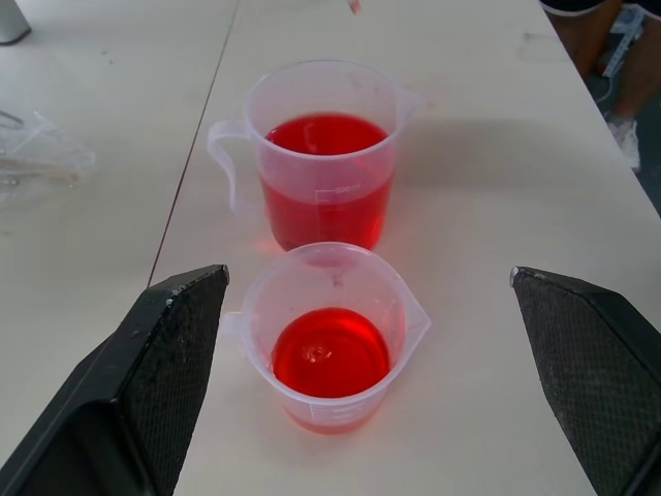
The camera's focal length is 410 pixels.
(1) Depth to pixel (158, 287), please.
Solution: About 8 centimetres
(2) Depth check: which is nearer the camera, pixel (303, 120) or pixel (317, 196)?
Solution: Pixel (317, 196)
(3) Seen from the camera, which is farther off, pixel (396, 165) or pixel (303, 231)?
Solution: Pixel (396, 165)
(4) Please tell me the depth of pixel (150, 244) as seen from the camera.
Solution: About 30 centimetres
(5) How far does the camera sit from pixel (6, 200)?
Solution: About 31 centimetres
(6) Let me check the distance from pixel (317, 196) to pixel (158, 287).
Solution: About 16 centimetres
